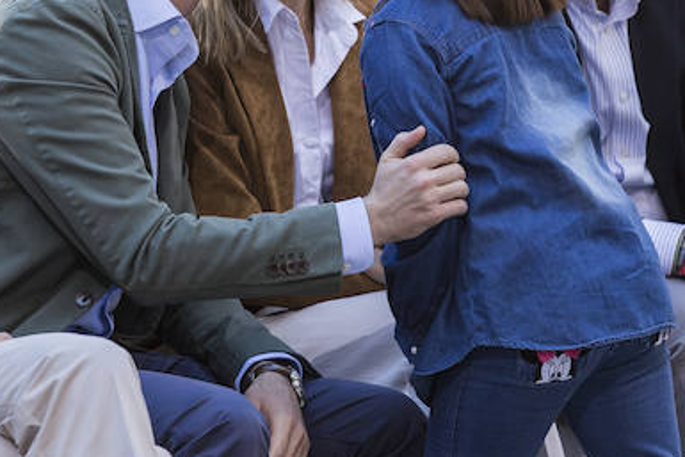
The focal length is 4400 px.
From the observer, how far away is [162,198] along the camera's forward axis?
21.6 feet

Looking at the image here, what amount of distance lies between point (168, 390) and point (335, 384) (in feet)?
1.84

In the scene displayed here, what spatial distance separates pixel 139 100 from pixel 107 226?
1.28 feet

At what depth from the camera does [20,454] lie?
5.79m

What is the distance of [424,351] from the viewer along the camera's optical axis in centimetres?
645

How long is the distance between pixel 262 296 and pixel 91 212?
1.09ft

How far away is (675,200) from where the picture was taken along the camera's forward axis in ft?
25.2

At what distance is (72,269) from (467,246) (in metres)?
0.58

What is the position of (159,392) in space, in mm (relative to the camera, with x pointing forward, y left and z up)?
(6183, 257, -229)

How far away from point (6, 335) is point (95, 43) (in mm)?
444

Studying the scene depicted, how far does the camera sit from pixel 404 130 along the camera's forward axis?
6.37m

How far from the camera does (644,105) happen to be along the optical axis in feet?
24.9

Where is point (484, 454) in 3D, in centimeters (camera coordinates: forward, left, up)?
(640, -21, -33)

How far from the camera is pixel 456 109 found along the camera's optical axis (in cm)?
640

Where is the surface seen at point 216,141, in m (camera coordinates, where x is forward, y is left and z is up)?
(7.02, 0.20, 0.14)

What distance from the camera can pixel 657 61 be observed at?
7594mm

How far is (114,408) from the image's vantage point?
5644mm

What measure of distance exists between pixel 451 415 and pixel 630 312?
0.32 meters
